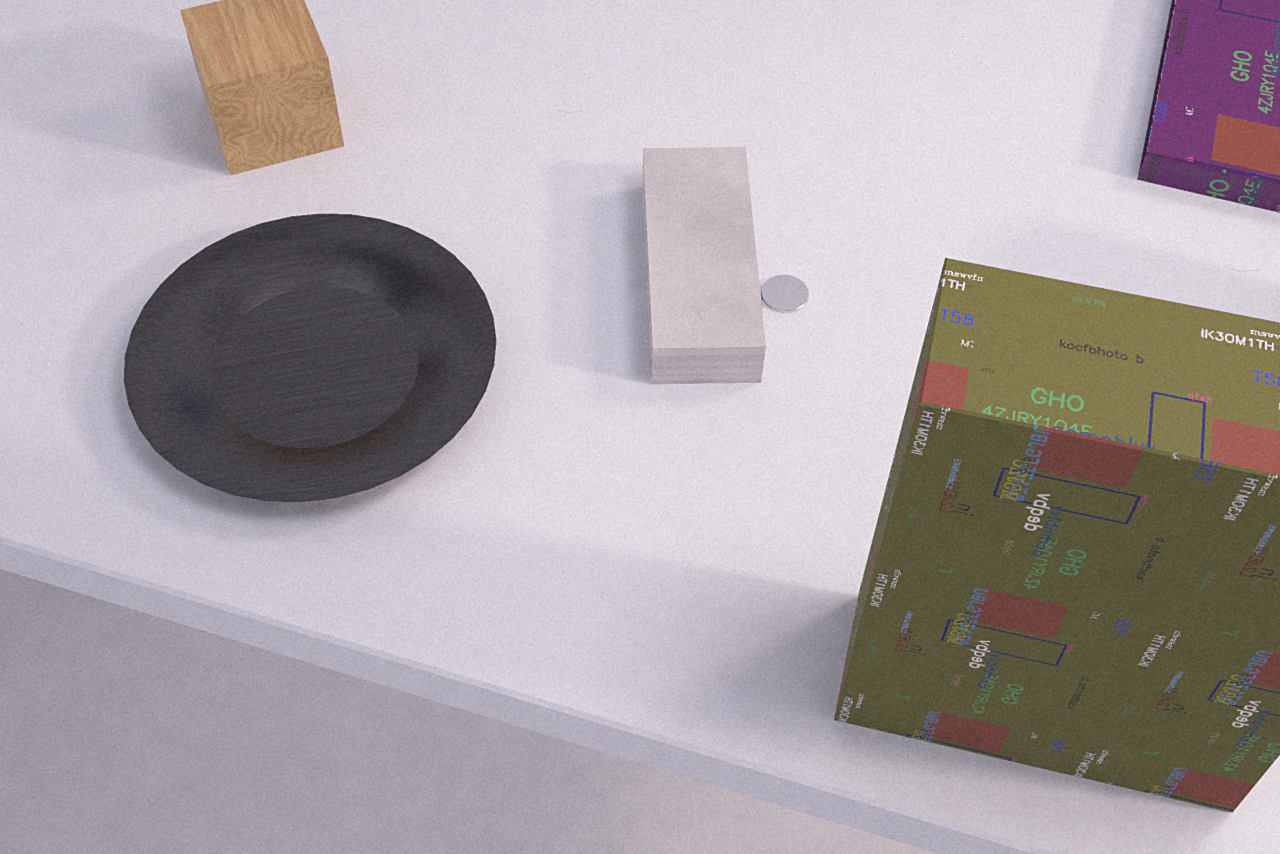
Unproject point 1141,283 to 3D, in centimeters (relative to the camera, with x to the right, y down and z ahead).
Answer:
(24.2, -6.9, 77.0)

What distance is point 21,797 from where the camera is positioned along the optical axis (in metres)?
1.404

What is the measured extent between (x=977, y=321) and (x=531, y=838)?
39.81 inches

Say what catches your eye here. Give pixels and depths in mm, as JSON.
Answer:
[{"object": "box", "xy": [1081, 540], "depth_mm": 495}, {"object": "coin", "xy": [785, 293], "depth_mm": 759}]

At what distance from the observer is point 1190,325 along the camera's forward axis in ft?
1.574

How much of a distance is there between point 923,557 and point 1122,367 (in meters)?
0.095

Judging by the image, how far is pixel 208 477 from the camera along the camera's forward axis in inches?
26.60

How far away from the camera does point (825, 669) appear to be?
0.645 meters

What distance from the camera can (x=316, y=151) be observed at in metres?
0.810

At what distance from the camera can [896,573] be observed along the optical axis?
0.535 meters

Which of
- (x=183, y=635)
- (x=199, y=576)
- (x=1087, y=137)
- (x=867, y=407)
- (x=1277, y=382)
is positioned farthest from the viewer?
(x=183, y=635)

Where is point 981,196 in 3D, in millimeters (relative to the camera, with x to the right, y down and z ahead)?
(172, -116, 802)

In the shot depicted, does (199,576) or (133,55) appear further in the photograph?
(133,55)

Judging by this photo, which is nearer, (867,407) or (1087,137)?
(867,407)

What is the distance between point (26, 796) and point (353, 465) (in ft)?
2.914

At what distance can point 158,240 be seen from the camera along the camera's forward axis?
775mm

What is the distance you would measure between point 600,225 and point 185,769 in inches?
33.38

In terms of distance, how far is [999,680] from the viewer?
57.5cm
